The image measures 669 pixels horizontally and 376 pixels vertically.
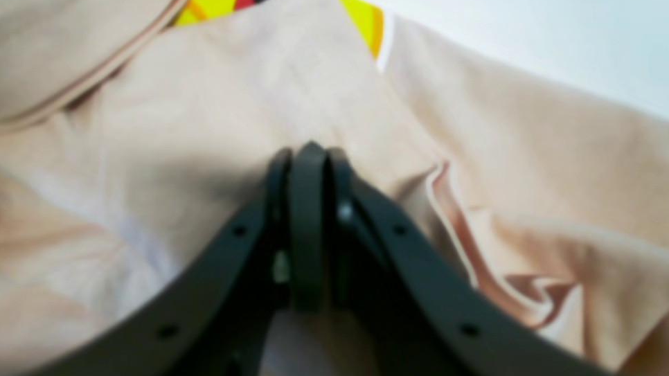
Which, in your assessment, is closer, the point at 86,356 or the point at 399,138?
the point at 86,356

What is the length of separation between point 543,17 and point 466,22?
2.4 cm

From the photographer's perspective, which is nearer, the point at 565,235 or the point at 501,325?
the point at 501,325

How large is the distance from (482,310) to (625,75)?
0.344 feet

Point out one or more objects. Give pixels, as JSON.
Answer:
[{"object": "cloth", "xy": [534, 154]}, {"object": "ribbed neckband", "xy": [37, 77]}]

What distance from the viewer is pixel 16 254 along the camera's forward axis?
0.375ft

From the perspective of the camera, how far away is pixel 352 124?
0.113m

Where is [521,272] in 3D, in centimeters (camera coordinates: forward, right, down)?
(11.7, 5.7, 2.6)

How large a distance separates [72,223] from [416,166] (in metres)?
0.108

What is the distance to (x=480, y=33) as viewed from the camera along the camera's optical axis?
0.118 meters

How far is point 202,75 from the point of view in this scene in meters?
0.114

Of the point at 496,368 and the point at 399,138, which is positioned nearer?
the point at 496,368

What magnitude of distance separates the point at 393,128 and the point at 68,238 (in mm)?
106

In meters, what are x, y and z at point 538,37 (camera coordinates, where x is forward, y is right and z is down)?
(0.120, 0.063, -0.047)

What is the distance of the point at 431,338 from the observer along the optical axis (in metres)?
0.061

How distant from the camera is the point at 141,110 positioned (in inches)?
4.46

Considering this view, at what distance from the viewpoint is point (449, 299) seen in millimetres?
66

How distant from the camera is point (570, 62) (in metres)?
0.121
